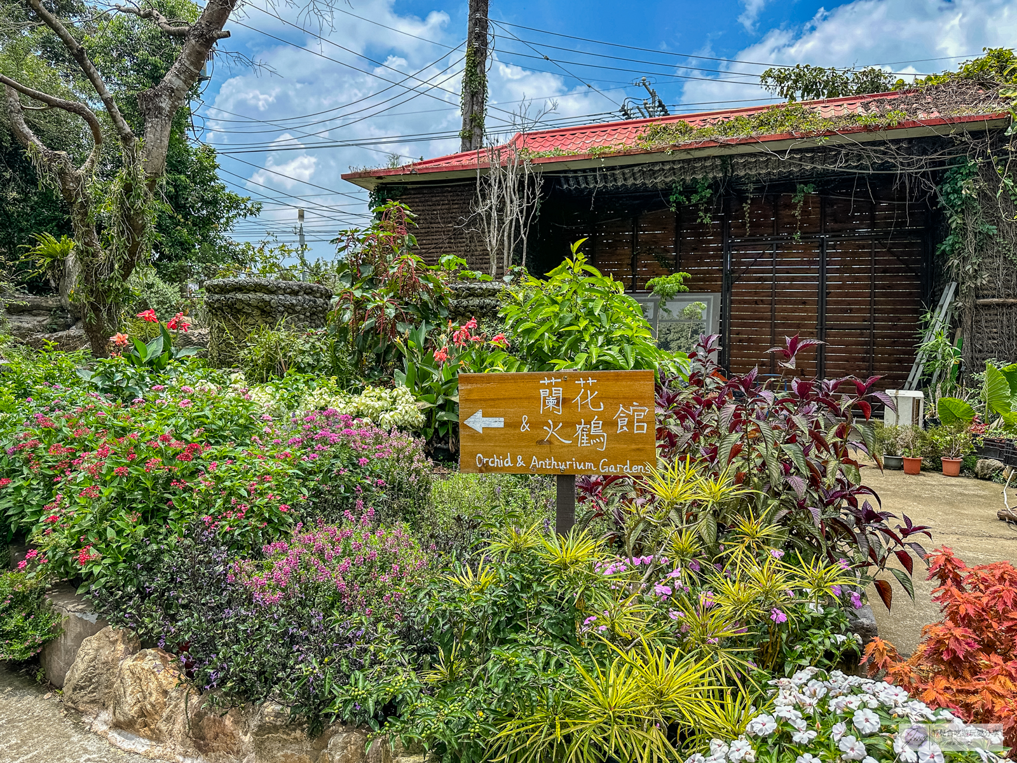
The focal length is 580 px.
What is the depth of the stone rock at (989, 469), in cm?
584.0
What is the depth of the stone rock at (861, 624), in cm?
210.5
